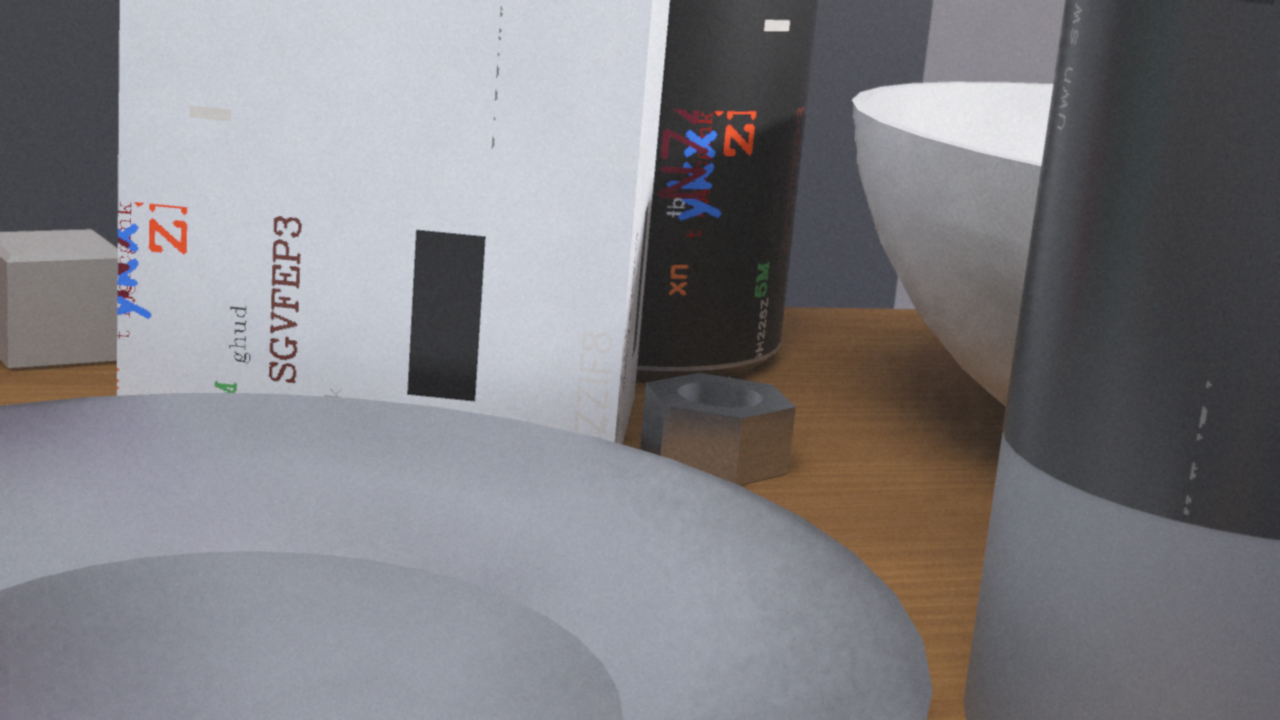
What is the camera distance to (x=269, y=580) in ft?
0.835

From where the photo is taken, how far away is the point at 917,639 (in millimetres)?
219

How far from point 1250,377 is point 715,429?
0.452ft

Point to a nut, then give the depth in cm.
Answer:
(719, 432), 32.3 cm

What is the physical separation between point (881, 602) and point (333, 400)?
0.109 meters

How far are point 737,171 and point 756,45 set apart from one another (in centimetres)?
2.7

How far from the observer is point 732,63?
0.369 meters

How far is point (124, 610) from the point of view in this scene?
0.788 ft

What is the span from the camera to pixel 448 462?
283mm

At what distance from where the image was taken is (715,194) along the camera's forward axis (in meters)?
0.376

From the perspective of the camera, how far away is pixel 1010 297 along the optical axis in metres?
0.304

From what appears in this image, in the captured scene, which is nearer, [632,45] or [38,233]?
[632,45]

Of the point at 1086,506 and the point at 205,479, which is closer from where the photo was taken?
the point at 1086,506

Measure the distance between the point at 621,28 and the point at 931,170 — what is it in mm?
62

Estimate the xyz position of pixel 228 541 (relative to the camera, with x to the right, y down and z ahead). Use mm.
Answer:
(-62, 28, 265)

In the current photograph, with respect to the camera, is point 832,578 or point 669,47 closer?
point 832,578

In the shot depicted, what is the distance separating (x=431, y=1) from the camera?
29.3 cm

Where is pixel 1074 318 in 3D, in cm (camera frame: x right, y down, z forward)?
(5.2, -0.5, 21.1)
